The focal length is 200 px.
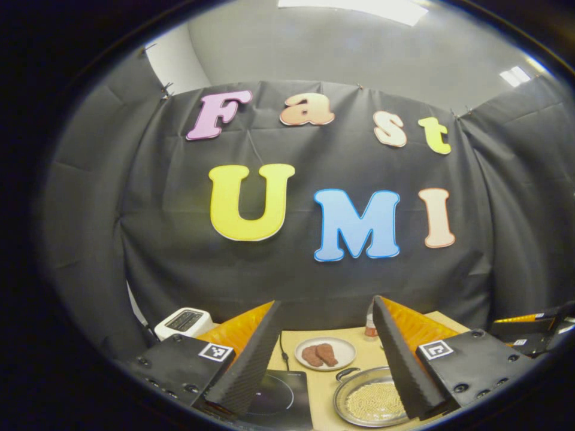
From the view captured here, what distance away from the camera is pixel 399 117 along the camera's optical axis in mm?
770

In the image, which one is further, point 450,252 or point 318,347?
point 450,252

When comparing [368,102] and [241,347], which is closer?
[241,347]

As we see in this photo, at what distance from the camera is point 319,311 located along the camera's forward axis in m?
0.707

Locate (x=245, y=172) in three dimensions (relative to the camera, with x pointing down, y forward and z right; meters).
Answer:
(-0.197, 0.750, -0.176)

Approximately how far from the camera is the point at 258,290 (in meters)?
0.721

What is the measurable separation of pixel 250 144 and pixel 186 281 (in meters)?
0.730

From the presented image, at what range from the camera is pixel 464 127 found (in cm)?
72.9

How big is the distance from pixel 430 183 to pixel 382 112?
0.494m

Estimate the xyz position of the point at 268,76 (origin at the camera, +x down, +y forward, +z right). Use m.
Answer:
(-1.080, 0.985, -0.200)

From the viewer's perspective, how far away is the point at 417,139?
2.470 ft

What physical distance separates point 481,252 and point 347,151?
95.8 centimetres

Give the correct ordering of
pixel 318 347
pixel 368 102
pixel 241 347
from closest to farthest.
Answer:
pixel 241 347 → pixel 318 347 → pixel 368 102

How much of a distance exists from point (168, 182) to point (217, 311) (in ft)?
2.240

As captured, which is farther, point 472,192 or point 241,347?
point 472,192

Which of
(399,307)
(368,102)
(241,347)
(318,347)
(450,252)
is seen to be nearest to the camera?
(241,347)

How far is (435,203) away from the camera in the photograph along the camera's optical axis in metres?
0.674

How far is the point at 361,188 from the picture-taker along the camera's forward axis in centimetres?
74.0

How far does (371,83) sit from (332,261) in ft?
4.571

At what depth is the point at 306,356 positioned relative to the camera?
482mm

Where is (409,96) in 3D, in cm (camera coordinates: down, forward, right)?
(-102.9, 93.6, 84.3)

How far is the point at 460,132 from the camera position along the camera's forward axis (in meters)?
0.719

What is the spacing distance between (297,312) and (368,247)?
0.433 meters
